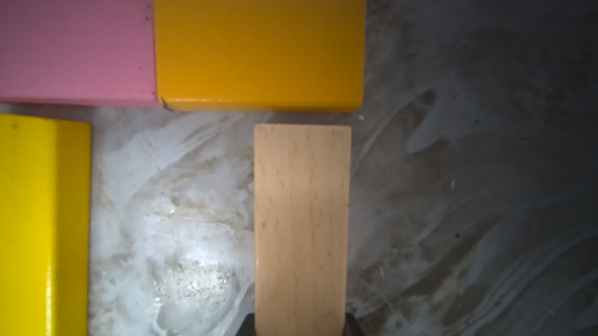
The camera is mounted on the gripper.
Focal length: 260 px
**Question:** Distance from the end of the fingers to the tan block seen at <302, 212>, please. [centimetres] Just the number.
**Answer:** 4.6

